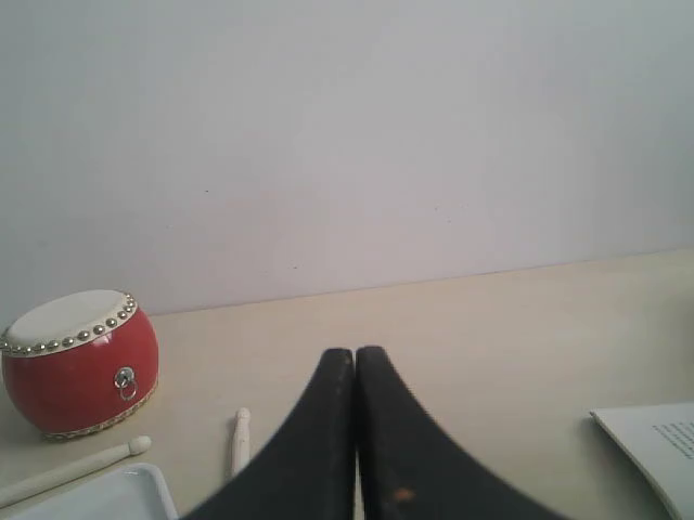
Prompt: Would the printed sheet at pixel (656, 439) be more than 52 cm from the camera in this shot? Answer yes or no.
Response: no

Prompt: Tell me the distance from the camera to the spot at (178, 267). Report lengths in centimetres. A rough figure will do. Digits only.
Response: 70

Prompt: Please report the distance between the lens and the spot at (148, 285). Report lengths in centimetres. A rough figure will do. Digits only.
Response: 71

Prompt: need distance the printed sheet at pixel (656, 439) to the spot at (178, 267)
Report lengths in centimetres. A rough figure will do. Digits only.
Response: 55

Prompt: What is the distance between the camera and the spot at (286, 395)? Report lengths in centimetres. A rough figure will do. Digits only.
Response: 51

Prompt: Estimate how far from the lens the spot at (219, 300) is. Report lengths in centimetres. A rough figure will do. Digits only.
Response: 72

